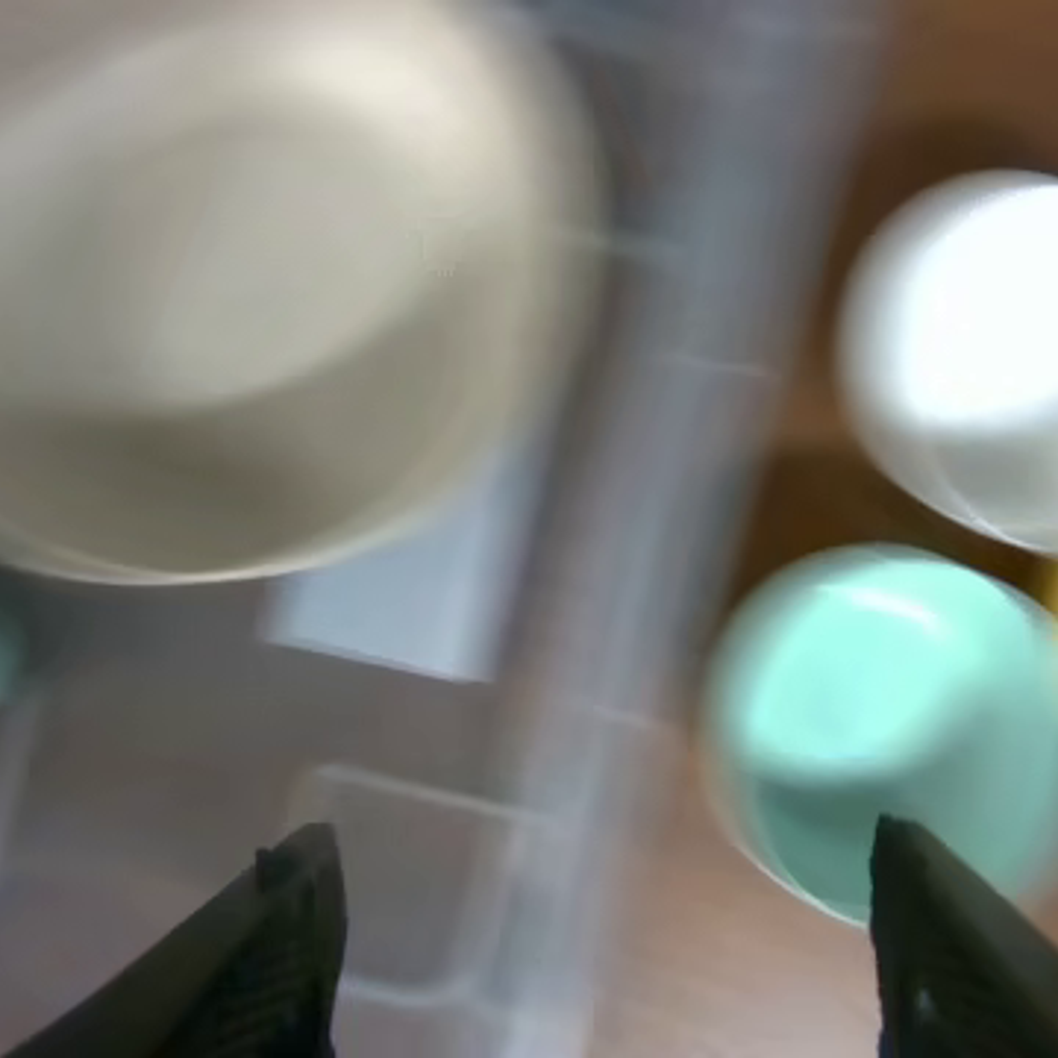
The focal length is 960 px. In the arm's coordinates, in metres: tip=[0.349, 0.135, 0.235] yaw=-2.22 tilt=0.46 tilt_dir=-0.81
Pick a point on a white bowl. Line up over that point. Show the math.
White bowl: at (192, 274)
Spot straight below the gripper: (535, 638)
Error right in the picture ≈ -0.111 m
Error up in the picture ≈ 0.119 m
Picture right, in the arm's axes = (cos(yaw), sin(yaw)) = (cos(-2.22), sin(-2.22)) = (-0.605, -0.797)
Picture up, in the arm's axes = (-sin(yaw), cos(yaw)) = (0.797, -0.605)
Move = error right · picture right + error up · picture up = -0.111 · (-0.605, -0.797) + 0.119 · (0.797, -0.605) = (0.162, 0.016) m
New position = tip + move = (0.349, 0.135) + (0.162, 0.016) = (0.511, 0.151) m
Distance to move = √(0.162² + 0.016²) = 0.163 m
Lined up already (within 0.02 m)? 0.163 ≥ 0.02, so no
